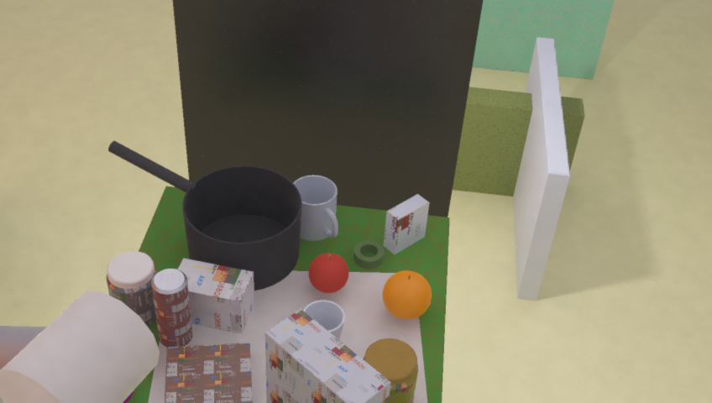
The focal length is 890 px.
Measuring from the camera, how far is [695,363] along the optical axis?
2613 mm

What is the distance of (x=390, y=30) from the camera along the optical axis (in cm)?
163.7

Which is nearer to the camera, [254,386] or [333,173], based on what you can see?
[254,386]

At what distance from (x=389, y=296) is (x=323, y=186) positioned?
28.0cm

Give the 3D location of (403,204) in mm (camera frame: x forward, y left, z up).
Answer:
(1569, -84, -5)

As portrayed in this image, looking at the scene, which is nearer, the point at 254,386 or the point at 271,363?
the point at 271,363

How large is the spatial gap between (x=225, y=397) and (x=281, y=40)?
0.697 meters

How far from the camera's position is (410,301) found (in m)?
1.430

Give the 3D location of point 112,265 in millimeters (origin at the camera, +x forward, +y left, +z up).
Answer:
(1389, 379, -100)

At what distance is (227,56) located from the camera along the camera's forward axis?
171.2cm

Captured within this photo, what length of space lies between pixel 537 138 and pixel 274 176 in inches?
52.93

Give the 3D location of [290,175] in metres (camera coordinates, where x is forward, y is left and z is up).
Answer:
(1.888, 0.140, 0.056)

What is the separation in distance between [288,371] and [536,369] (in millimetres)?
1551

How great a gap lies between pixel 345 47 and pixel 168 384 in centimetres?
70.8

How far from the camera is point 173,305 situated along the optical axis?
1.336 meters

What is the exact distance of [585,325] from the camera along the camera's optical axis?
270.4cm

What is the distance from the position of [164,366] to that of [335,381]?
1.266ft

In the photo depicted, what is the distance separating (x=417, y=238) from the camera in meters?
1.619

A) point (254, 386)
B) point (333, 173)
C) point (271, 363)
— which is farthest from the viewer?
point (333, 173)

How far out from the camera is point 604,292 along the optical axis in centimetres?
281.2

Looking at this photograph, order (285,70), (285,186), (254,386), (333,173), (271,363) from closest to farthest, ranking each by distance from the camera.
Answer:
(271,363) → (254,386) → (285,186) → (285,70) → (333,173)

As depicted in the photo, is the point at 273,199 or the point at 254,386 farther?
the point at 273,199

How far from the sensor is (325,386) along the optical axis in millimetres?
1105
